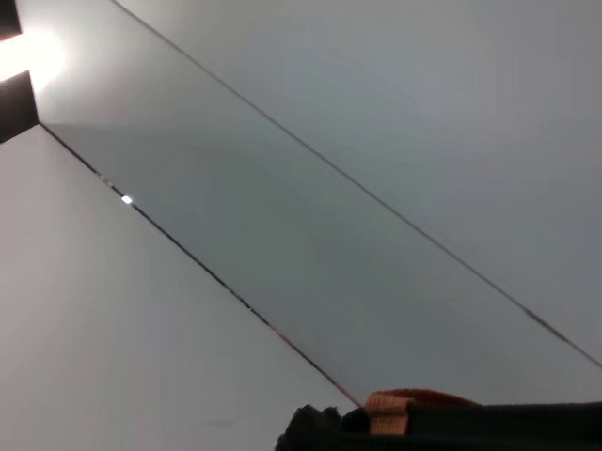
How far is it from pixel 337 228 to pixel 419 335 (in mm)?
165

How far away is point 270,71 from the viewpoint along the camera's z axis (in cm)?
61.6

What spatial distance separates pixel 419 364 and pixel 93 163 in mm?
662

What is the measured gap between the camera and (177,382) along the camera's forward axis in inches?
33.47

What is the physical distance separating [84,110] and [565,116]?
754 millimetres

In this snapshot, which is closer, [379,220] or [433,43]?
[433,43]

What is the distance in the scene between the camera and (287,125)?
2.116 ft

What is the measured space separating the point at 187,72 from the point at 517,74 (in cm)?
41.4

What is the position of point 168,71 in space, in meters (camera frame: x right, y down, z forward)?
(-0.177, -0.199, 0.732)

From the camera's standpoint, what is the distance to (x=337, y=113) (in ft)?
1.923

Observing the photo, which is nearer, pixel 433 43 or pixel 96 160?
pixel 433 43

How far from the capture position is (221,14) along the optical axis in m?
0.619

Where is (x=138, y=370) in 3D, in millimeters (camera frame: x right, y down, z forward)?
(-250, 213, 850)

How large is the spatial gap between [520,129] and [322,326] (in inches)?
17.66

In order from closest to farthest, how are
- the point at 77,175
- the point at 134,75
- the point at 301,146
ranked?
the point at 301,146
the point at 134,75
the point at 77,175

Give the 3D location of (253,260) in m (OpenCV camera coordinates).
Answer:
(-0.080, 0.050, 0.849)

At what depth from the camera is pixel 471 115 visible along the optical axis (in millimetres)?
490

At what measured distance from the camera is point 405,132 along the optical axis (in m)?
0.545

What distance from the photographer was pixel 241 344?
90.0 cm

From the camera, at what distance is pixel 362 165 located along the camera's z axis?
60.3cm

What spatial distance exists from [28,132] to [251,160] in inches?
22.04

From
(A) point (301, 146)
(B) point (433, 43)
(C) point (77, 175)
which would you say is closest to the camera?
(B) point (433, 43)

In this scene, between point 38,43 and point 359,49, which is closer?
point 359,49
